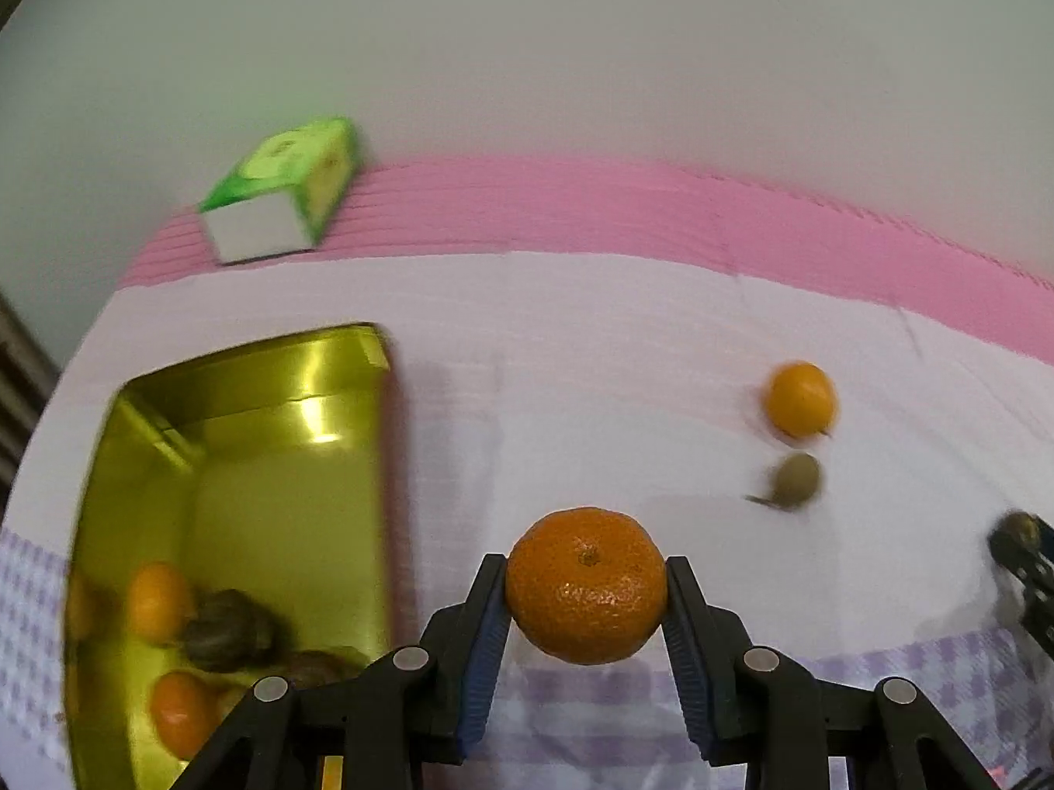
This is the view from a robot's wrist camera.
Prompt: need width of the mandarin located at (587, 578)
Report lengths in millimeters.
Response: I'd say 36 millimeters.

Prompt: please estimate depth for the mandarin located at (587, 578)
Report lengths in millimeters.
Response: About 97 millimeters from the camera.

